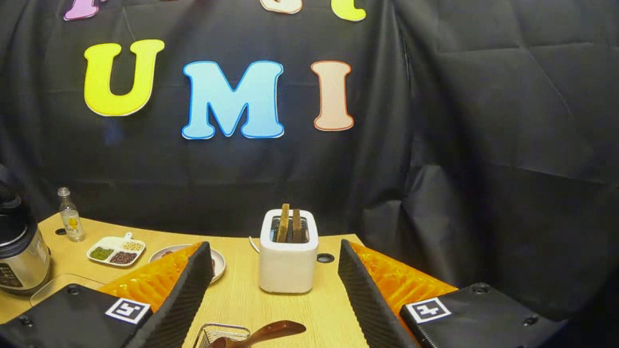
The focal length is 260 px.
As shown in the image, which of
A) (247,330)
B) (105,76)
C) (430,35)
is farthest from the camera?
(430,35)

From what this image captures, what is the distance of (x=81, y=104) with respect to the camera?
2.078 ft

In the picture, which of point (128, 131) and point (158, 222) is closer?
point (128, 131)

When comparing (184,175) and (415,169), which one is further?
(415,169)

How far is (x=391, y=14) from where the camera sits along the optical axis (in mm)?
948

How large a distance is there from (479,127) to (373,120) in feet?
1.473

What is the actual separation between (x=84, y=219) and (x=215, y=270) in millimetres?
648

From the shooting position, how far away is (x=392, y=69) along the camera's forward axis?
3.187 feet

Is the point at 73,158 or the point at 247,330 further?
the point at 73,158

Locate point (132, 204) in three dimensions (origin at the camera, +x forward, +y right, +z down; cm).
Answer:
(79.9, -65.6, 15.9)

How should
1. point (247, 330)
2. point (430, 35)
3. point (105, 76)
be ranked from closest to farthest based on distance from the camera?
1. point (247, 330)
2. point (105, 76)
3. point (430, 35)

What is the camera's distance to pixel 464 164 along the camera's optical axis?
754 mm

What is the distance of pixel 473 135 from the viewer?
2.285ft

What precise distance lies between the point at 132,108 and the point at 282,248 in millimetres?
740

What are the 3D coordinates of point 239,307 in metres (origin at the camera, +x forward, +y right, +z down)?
(0.465, -0.133, 0.332)

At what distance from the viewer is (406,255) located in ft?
3.051

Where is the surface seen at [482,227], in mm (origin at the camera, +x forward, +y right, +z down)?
(668, 562, 216)

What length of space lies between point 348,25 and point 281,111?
55.1cm

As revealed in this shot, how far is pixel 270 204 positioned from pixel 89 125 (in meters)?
0.788

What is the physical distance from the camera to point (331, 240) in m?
0.789

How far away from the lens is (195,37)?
753mm

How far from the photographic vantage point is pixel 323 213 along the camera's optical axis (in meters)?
1.052

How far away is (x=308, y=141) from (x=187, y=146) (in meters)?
0.448
